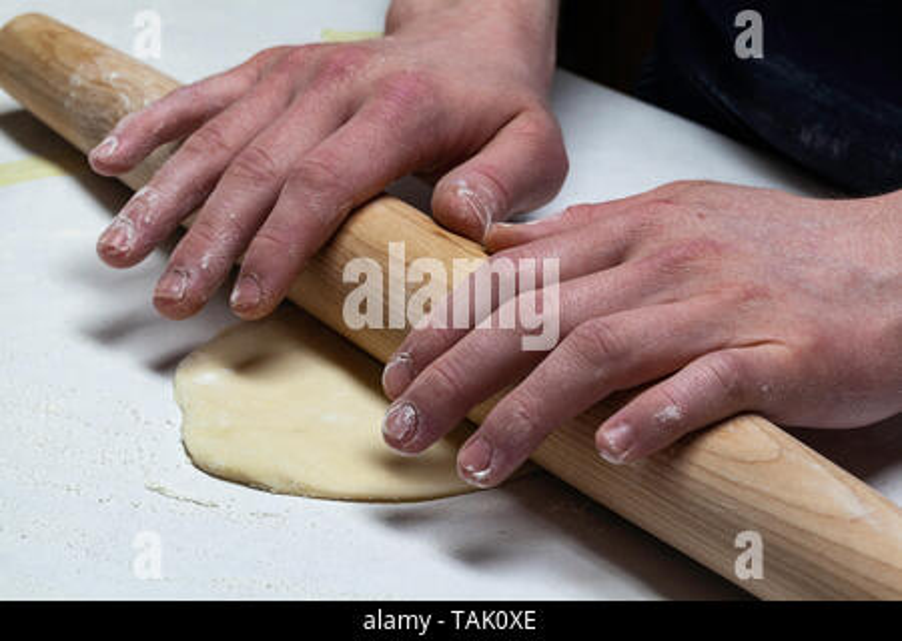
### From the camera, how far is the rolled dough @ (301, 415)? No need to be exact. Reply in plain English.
From the lens, the rolled dough @ (301, 415) is about 0.55 m away.

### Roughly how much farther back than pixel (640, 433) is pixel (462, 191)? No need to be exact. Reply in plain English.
The depth gap between pixel (640, 433) and the farther pixel (462, 191) is 0.10 m.

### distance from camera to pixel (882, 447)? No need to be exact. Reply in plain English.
The distance between the camera and pixel (882, 447) comes out to 0.53 m.

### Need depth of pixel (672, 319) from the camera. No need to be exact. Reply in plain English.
Pixel (672, 319) is at a depth of 0.48 m.

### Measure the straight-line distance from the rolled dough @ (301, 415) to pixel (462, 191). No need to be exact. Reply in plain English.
Between the rolled dough @ (301, 415) and pixel (462, 191), the distance is 0.10 m.

